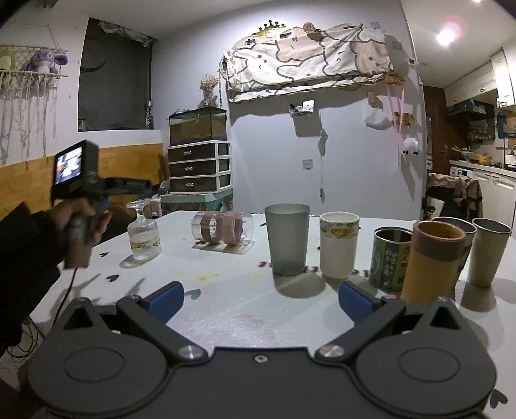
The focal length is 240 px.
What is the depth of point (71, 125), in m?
0.873
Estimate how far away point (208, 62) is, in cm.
127.8
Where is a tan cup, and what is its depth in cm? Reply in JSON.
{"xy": [438, 243], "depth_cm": 20.6}
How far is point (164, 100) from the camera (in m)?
1.455
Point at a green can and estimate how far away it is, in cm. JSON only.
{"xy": [391, 246], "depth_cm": 30.7}
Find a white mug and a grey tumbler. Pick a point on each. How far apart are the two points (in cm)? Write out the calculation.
White mug: at (337, 227), depth ≈ 34.1 cm
Grey tumbler: at (287, 220), depth ≈ 37.0 cm
Difference across the image ≈ 7.3 cm
Depth difference = 37.0 − 34.1 = 2.9 cm
Distance = √(difference across the image² + depth difference²) = √(7.3² + 2.9²) = 7.9 cm
